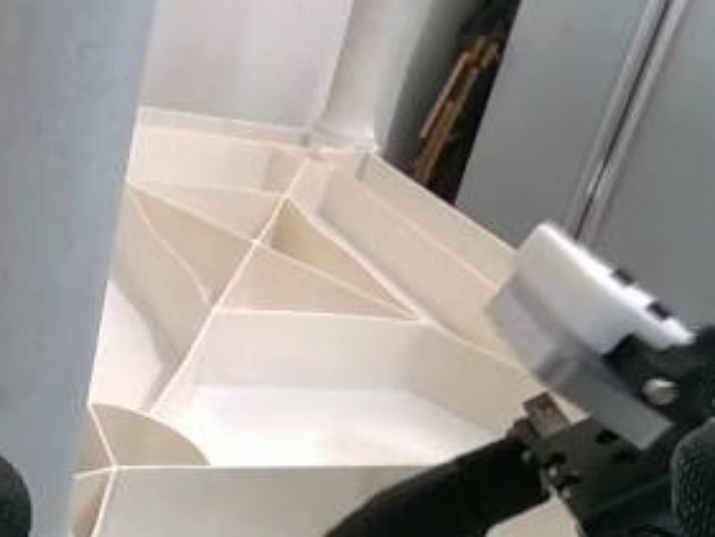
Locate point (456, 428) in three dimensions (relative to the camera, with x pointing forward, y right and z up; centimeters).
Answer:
(43.6, 4.2, -6.8)

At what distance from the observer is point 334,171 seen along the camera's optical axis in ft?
2.119

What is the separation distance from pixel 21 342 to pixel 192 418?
0.195 meters

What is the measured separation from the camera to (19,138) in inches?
7.21

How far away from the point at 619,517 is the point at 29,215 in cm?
15.0

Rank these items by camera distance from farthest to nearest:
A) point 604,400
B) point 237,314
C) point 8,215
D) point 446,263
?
point 446,263 > point 237,314 > point 604,400 > point 8,215

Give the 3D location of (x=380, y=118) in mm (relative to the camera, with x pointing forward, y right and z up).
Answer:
(695, 14, 98)

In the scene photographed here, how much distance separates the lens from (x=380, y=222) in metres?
0.593

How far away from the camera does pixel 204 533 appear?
292 mm

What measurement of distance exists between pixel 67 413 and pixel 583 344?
0.385ft

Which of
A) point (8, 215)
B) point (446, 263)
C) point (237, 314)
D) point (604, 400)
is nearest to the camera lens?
point (8, 215)

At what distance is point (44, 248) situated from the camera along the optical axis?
0.626ft

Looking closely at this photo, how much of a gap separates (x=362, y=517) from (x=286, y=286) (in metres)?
0.188

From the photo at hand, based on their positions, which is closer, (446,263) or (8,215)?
(8,215)

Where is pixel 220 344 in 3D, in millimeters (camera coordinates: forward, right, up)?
(411, -55, -31)

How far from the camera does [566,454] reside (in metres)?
0.264

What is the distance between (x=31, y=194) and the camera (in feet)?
0.612

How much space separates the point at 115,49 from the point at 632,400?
0.139 metres

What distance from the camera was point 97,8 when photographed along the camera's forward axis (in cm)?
18.1

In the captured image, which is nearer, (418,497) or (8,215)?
(8,215)

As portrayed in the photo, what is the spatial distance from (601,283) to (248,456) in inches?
6.78

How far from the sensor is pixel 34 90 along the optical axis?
0.594ft

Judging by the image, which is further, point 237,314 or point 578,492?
point 237,314
